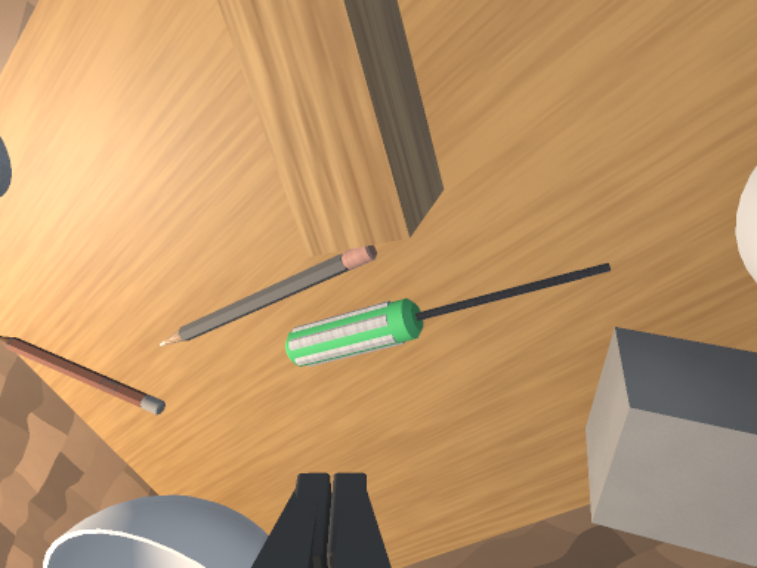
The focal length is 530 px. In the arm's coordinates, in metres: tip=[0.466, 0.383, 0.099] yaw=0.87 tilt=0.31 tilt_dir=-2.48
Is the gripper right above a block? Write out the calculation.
Block: at (339, 116)
Spot straight below the gripper: (441, 269)
Gap right in the picture ≈ -0.021 m
Gap up in the picture ≈ 0.069 m
Picture right, in the arm's axes = (cos(yaw), sin(yaw)) = (cos(0.87), sin(0.87)) = (0.645, 0.764)
Picture up, in the arm's axes = (-sin(yaw), cos(yaw)) = (-0.764, 0.645)
Move = gap right × picture right + gap up × picture up = -0.021 × (0.645, 0.764) + 0.069 × (-0.764, 0.645) = (-0.066, 0.028) m
Goal = tip + move = (0.466, 0.383) + (-0.066, 0.028) = (0.400, 0.411) m
Distance to move = √((-0.066)² + 0.028²) = 0.072 m
Lined up (within 0.02 m)? 0.072 ≥ 0.02, so no
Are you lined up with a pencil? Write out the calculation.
Pencil: at (275, 293)
Spot straight below the gripper: (441, 269)
Gap right in the picture ≈ -0.074 m
Gap up in the picture ≈ -0.018 m
Picture right, in the arm's axes = (cos(yaw), sin(yaw)) = (cos(0.87), sin(0.87)) = (0.645, 0.764)
Picture up, in the arm's axes = (-sin(yaw), cos(yaw)) = (-0.764, 0.645)
Move = gap right × picture right + gap up × picture up = -0.074 × (0.645, 0.764) + (-0.018) × (-0.764, 0.645) = (-0.034, -0.068) m
Goal = tip + move = (0.466, 0.383) + (-0.034, -0.068) = (0.432, 0.315) m
Distance to move = √((-0.034)² + (-0.068)²) = 0.076 m
Lined up (within 0.02 m)? 0.076 ≥ 0.02, so no
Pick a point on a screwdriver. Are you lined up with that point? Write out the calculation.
Screwdriver: at (392, 323)
Spot straight below the gripper: (441, 269)
Gap right in the picture ≈ -0.016 m
Gap up in the picture ≈ -0.019 m
Picture right, in the arm's axes = (cos(yaw), sin(yaw)) = (cos(0.87), sin(0.87)) = (0.645, 0.764)
Picture up, in the arm's axes = (-sin(yaw), cos(yaw)) = (-0.764, 0.645)
Move = gap right × picture right + gap up × picture up = -0.016 × (0.645, 0.764) + (-0.019) × (-0.764, 0.645) = (0.004, -0.024) m
Goal = tip + move = (0.466, 0.383) + (0.004, -0.024) = (0.470, 0.359) m
Distance to move = √(0.004² + (-0.024)²) = 0.024 m
Lined up (within 0.02 m)? 0.024 ≥ 0.02, so no
